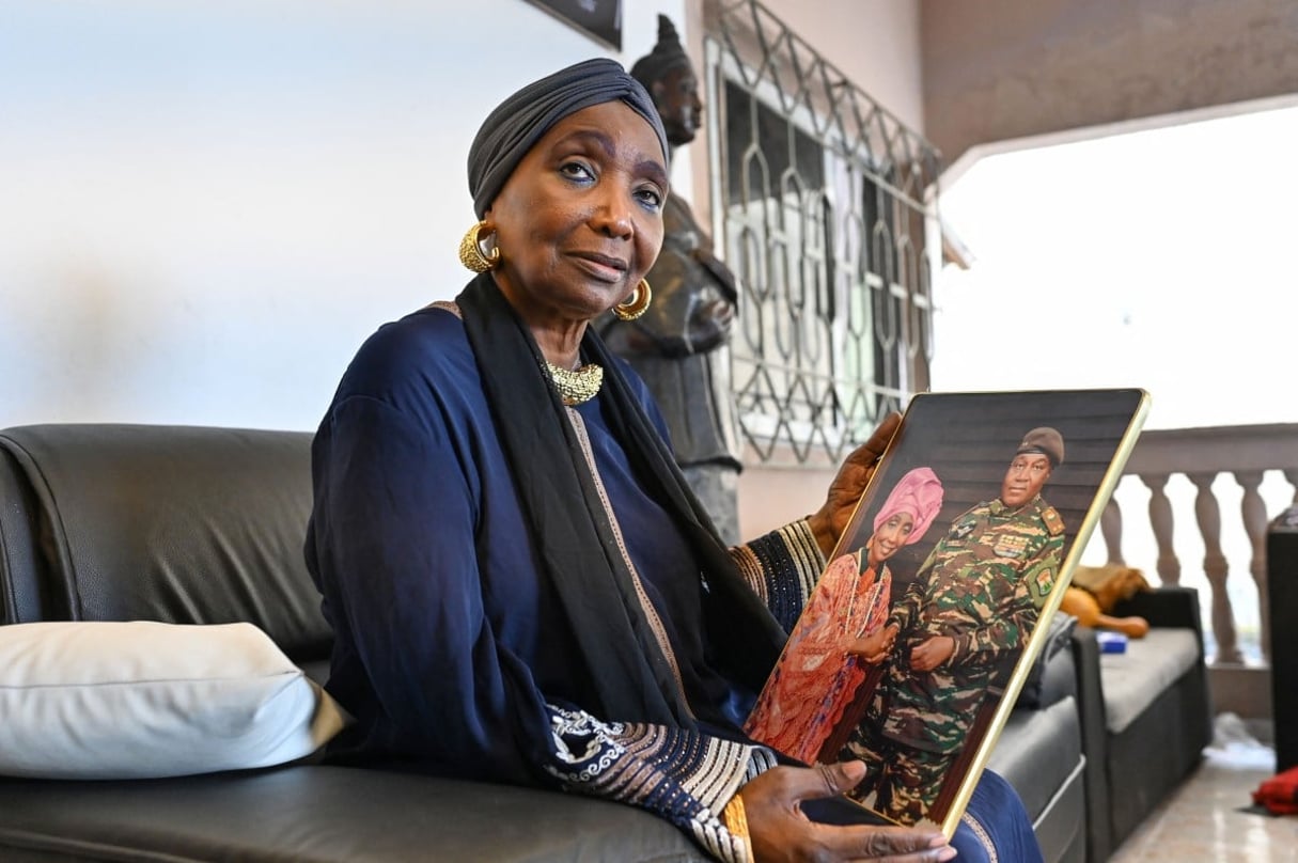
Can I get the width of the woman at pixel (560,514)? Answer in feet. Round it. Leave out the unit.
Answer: 2
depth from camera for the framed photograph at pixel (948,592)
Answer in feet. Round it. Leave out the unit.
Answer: 5
